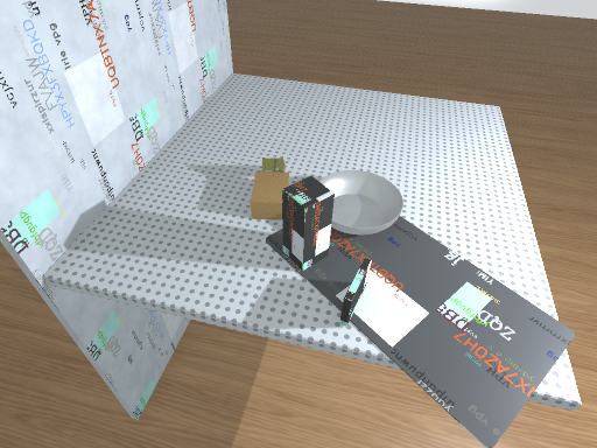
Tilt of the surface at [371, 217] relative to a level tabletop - 0°
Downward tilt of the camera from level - 44°
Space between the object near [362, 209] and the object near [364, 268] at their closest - 4 inches
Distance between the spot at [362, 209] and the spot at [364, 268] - 9 inches
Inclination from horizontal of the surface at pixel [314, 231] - 90°
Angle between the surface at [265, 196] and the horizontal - 2°
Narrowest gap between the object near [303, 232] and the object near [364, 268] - 3 inches
